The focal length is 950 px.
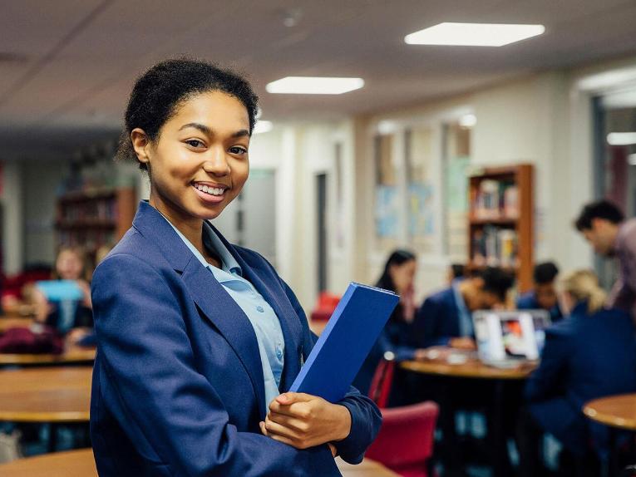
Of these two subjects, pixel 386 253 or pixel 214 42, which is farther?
pixel 386 253

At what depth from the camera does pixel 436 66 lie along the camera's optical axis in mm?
7908

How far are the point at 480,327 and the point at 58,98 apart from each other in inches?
226

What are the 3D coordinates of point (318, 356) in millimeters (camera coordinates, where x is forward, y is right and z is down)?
(1387, 0, 174)

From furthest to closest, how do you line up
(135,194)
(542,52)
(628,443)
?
(135,194)
(542,52)
(628,443)

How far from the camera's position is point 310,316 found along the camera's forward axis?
8.30 meters

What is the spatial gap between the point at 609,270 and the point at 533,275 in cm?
92

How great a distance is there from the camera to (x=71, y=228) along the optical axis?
16.7 meters

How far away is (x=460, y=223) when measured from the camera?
10.2 metres

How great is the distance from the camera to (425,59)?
24.8 feet

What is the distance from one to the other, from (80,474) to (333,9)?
3.69 metres

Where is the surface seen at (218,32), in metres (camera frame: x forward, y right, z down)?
(6.26, -0.66, -1.36)

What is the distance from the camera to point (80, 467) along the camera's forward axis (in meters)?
2.70

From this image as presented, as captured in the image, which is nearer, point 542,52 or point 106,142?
point 542,52

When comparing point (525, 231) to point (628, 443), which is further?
point (525, 231)

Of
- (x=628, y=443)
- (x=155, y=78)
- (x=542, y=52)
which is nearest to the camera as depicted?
(x=155, y=78)

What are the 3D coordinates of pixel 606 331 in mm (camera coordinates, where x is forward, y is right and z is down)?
(4860, 1483, 477)

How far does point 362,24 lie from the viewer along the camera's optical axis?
6085mm

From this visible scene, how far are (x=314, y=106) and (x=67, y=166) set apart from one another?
9635 mm

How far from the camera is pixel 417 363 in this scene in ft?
18.6

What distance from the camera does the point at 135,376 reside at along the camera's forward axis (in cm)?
129

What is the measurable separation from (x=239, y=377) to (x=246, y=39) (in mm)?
5415

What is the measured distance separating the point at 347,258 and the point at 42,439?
18.7 feet
